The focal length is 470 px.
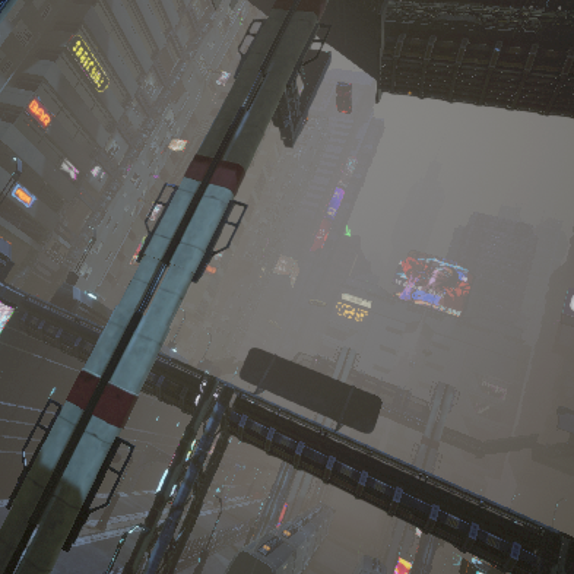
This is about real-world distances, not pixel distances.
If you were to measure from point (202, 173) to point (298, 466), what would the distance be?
42.9 feet

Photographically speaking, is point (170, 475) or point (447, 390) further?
point (447, 390)

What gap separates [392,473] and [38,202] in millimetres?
32041

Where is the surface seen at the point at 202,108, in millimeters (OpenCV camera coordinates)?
(-11991, -24859, 62331)

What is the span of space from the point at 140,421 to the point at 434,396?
1750 inches

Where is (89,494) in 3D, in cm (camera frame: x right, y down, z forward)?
(-611, 633, 1404)

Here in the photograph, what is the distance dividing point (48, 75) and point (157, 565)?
108 feet

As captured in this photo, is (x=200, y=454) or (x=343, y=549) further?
(x=343, y=549)

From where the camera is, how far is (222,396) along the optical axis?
21733 mm

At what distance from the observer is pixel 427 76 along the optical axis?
71.6 feet

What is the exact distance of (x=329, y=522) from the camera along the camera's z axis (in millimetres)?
70153

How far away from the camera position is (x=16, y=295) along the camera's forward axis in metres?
24.4

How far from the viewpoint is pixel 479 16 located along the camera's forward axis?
65.7ft

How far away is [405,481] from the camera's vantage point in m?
19.6

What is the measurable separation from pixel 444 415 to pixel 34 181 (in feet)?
200

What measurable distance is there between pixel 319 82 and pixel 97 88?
70.8 feet

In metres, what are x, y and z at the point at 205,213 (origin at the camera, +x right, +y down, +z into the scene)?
(-3.06, -2.69, 16.63)

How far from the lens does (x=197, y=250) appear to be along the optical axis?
16.2m

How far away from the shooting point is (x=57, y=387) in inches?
1209

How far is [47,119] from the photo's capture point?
1311 inches

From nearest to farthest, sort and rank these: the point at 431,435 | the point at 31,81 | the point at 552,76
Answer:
1. the point at 552,76
2. the point at 31,81
3. the point at 431,435

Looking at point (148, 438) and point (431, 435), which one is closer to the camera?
point (148, 438)

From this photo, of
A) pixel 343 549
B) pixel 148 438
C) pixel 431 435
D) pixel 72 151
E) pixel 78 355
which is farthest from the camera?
pixel 343 549
